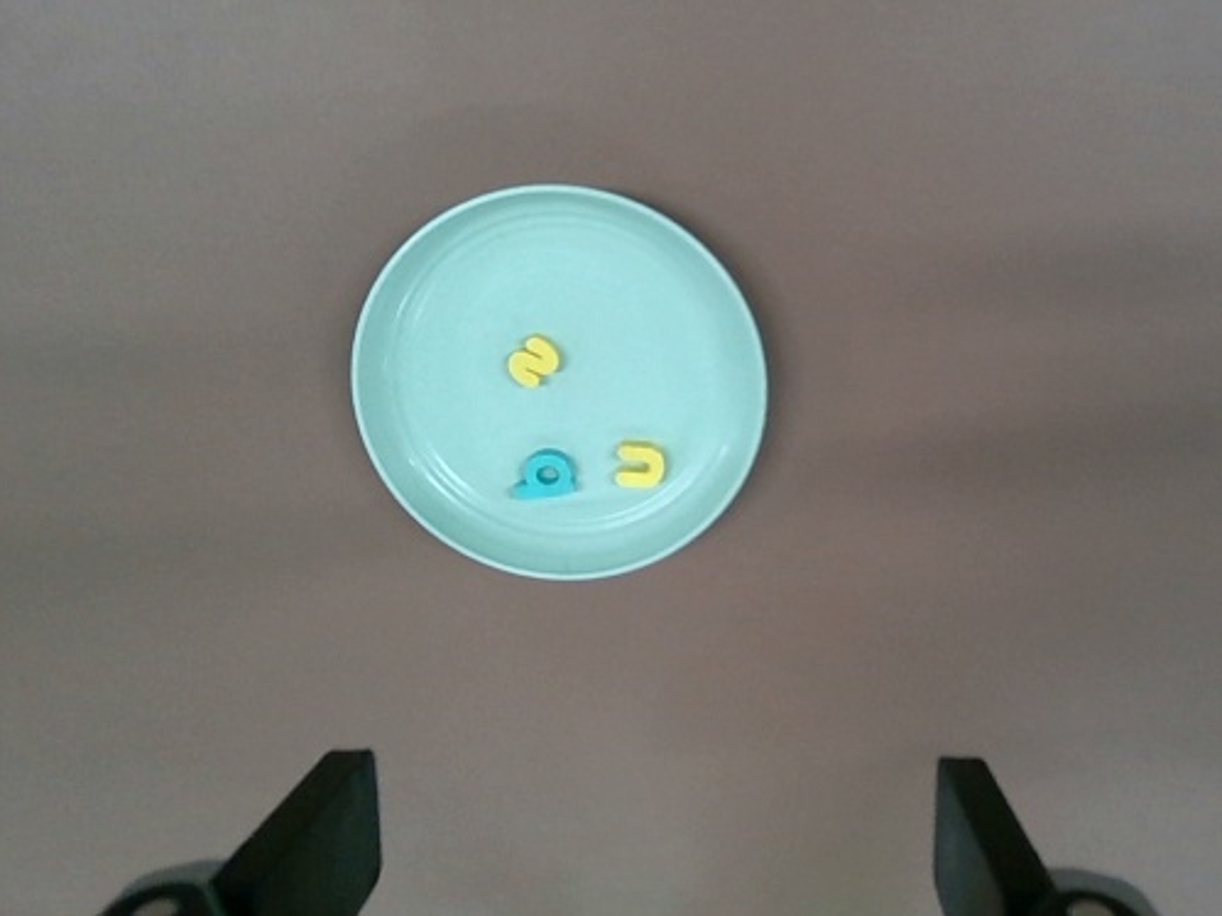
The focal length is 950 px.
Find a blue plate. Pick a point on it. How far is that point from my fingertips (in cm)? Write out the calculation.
Where the fingertips would meet: at (666, 777), depth ≈ 16.4 cm
Blue plate: at (562, 361), depth ≈ 47.4 cm
Forward = object depth − fingertip depth = 47.4 − 16.4 = 31.0 cm
Right of the fingertips ≈ -7.2 cm
Down from the fingertips ≈ -9.5 cm
Distance = √(forward² + right² + down²) = √(31.0² + (-7.2)² + (-9.5)²) = 33.2 cm
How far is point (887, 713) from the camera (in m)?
0.55
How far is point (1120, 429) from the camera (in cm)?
49.6
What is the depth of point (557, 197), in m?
0.43
